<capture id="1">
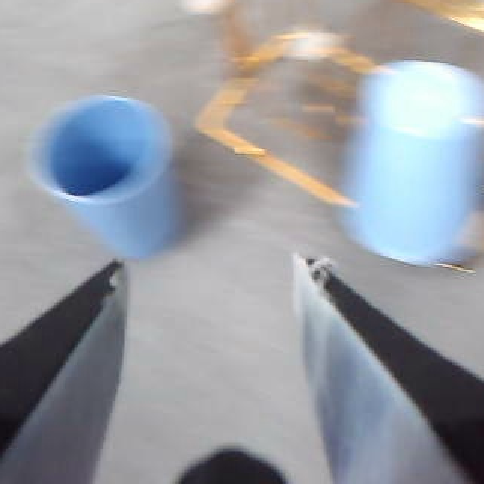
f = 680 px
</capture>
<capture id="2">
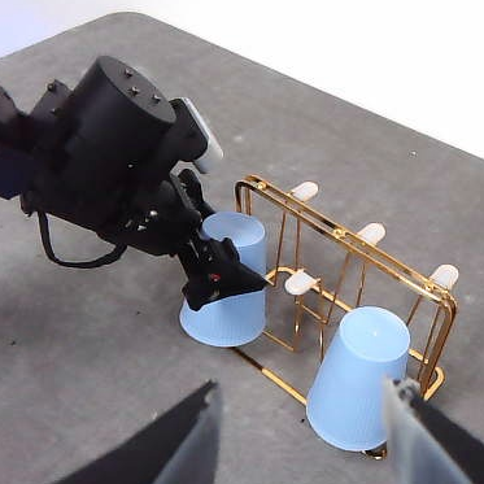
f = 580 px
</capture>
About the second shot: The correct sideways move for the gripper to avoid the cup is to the left.
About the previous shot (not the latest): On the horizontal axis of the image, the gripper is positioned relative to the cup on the right.
